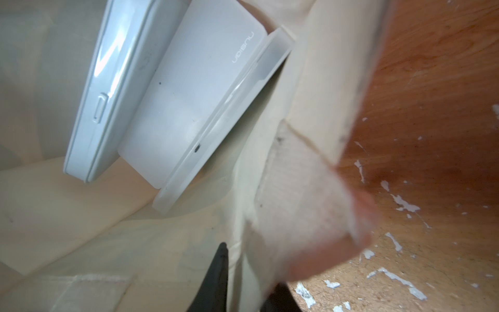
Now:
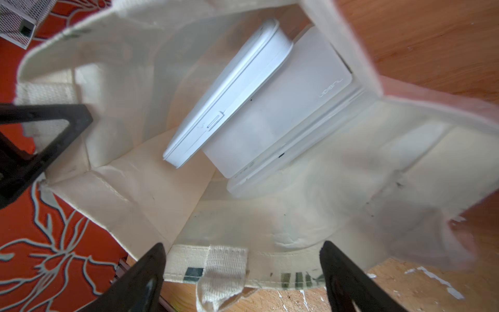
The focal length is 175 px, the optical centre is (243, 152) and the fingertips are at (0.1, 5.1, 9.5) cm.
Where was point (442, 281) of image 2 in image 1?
[404, 282]
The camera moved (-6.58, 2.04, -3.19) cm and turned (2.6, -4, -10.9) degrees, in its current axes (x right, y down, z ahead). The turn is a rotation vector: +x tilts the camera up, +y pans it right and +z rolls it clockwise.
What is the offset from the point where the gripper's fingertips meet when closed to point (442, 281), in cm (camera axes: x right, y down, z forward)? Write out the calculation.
Match in image 1: (404, 282)
Lens distortion: small
Corrected for the turn = (404, 282) rotated by (-2.6, 4, 10.9) degrees = (403, 337)
Shift in y = 337 - 281 = 56 px
Pixels from centre = 337 - 152 = 185 px
Depth = (focal length * move down - pixels from centre * move ahead) / shift = (175 * 2.04 - 185 * (-3.19)) / 56 = (357 - (-590.15)) / 56 = 947.15 / 56 = 16.9 cm
Right of the camera ~ 19.2 cm
Down from the camera ~ 11.7 cm
Offset = (right, down, depth) - fingertips = (19.2, 11.7, 16.9) - (0.1, 5.1, 9.5) = (19.1, 6.6, 7.4) cm
Would the fingertips close on that exact spot? no
